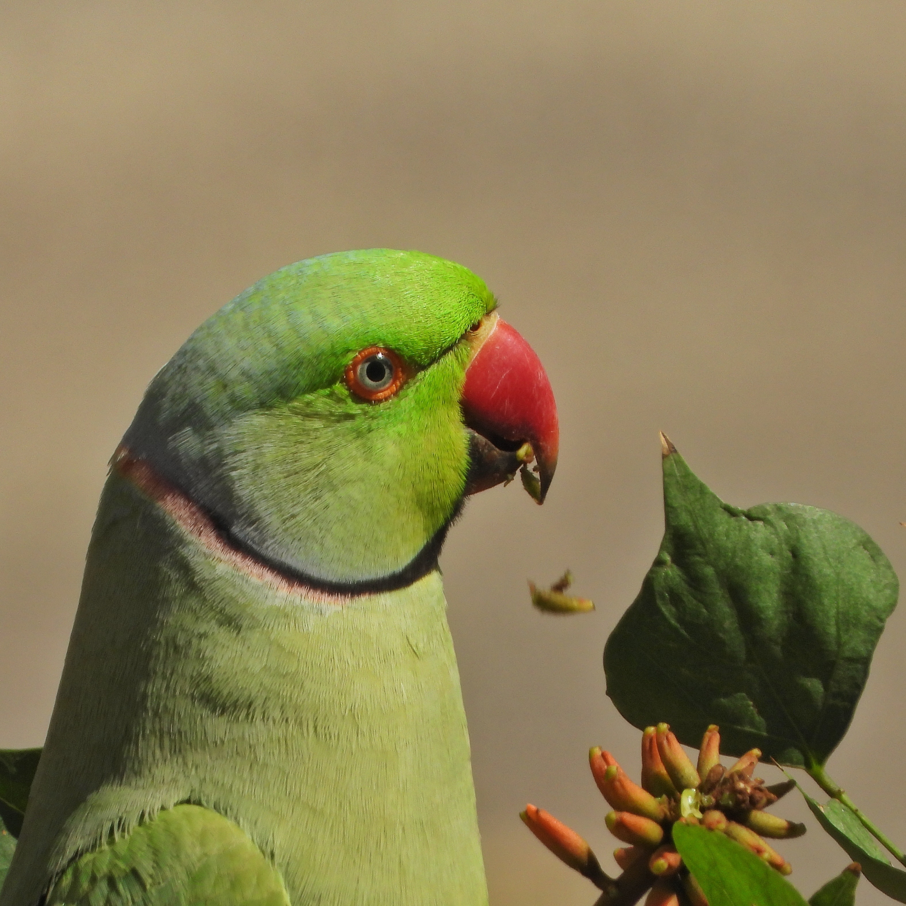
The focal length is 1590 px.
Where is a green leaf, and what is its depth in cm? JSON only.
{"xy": [751, 623], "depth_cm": 20.2}
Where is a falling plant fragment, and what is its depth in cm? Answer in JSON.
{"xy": [559, 597], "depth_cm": 25.3}
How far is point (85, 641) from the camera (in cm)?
23.5
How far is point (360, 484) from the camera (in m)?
0.235
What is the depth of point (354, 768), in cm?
23.1
